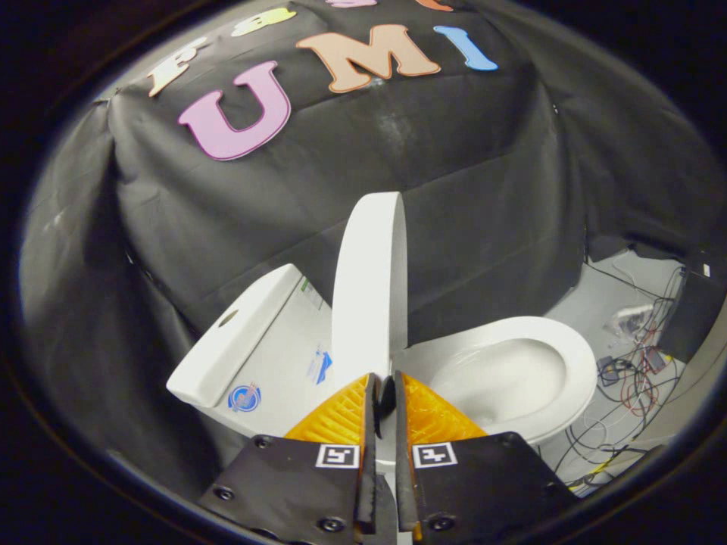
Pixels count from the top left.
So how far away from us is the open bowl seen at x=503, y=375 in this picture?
approximately 435 mm
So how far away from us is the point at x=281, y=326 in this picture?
approximately 366 mm
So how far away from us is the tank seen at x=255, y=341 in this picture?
approximately 307 mm
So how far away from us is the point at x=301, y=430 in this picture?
approximately 78 mm
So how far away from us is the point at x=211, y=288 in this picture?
approximately 600 mm
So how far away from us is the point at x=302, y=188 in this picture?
approximately 586 mm
